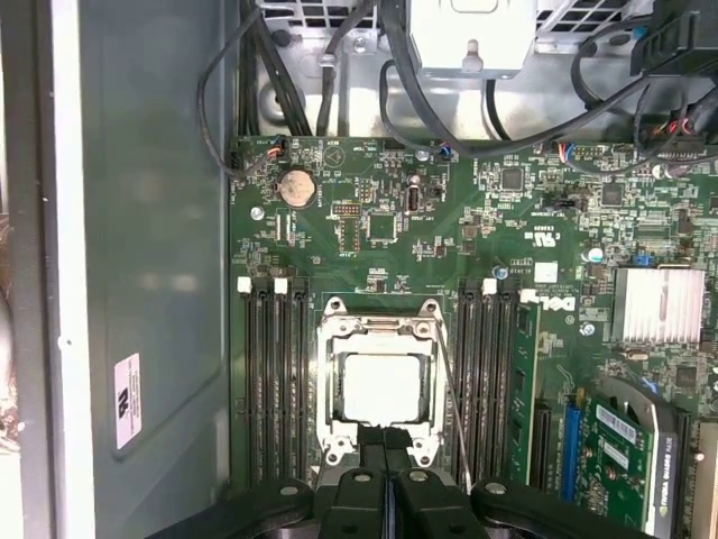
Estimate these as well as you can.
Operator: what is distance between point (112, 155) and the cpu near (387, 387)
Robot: 185 millimeters
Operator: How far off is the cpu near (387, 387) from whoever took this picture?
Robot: 259 millimeters
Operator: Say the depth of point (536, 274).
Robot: 260 millimeters
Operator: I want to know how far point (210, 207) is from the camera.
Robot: 237 millimeters
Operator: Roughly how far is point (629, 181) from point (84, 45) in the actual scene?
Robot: 268 millimeters
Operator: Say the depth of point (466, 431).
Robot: 268 millimeters
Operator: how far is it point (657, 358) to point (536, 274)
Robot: 90 millimeters
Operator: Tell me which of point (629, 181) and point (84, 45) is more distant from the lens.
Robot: point (629, 181)
